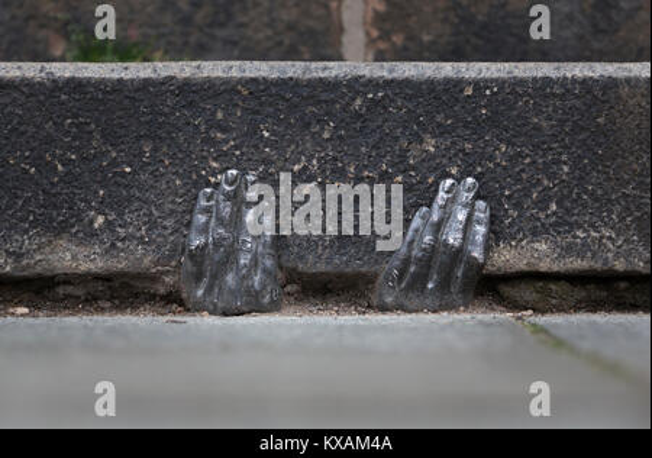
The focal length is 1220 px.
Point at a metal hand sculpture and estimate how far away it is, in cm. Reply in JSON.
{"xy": [228, 255], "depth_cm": 102.9}
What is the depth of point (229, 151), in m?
1.05
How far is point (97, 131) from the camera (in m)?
1.04
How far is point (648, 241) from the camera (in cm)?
105.9
